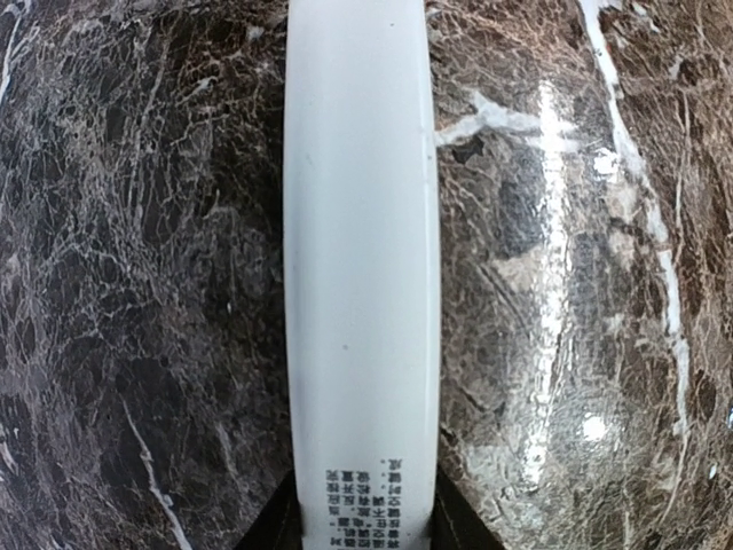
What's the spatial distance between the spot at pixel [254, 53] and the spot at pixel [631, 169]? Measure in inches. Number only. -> 4.3
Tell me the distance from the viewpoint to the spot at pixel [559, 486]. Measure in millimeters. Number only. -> 92
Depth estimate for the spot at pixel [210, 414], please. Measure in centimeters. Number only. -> 10.3
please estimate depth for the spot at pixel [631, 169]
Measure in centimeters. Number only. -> 8.6
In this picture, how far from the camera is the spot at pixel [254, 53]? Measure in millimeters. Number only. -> 97
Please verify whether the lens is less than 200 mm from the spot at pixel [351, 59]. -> Yes.
